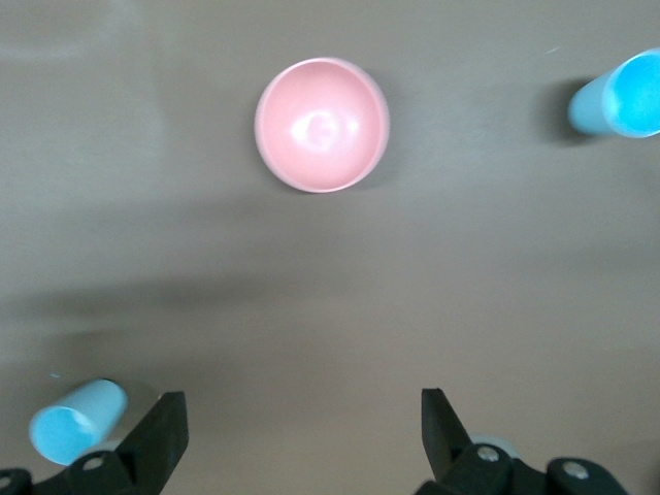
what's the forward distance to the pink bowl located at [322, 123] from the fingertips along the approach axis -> Looks like 30.5 cm.
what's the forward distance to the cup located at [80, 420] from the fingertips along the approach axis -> Looks like 27.6 cm.
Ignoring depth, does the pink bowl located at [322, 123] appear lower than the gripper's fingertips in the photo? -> No.
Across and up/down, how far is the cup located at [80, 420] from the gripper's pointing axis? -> Go 27.6 cm to the left and 17.0 cm down.
